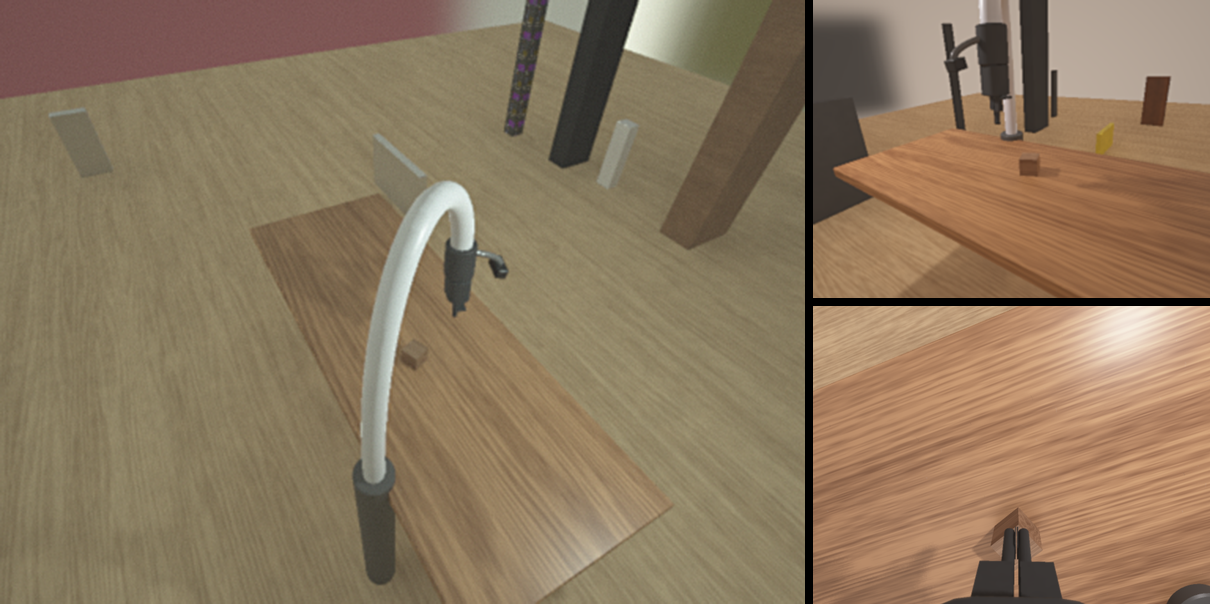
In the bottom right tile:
Tell me the distance from the viewpoint to the cube seen at <1019, 521>. 0.265 meters
Pixel <1176, 379> is how far from the camera? 0.260 meters
Determine whether pixel <837, 530> or pixel <1003, 372> is closer to the camera. pixel <1003, 372>
Give the 3D distance separating pixel <930, 443> and the cube seen at <1019, 521>. 0.166 meters
